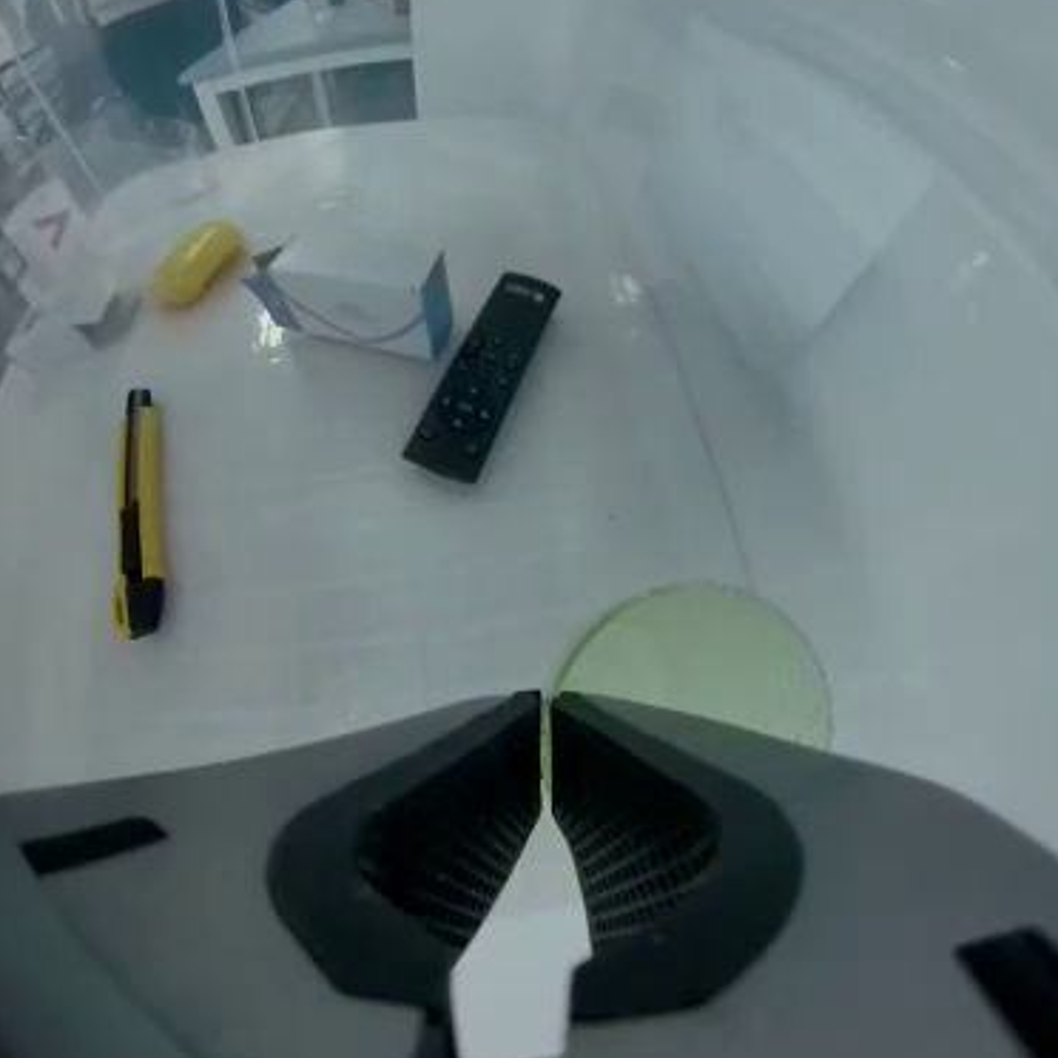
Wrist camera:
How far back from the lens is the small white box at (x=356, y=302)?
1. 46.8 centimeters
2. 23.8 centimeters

2. 23.8 centimeters

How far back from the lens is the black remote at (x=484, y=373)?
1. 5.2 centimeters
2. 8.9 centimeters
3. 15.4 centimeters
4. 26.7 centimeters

4. 26.7 centimeters

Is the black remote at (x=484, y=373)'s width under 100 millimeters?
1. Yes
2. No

1. Yes

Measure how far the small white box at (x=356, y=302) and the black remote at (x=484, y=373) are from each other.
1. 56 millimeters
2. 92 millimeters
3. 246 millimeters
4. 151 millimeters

2. 92 millimeters

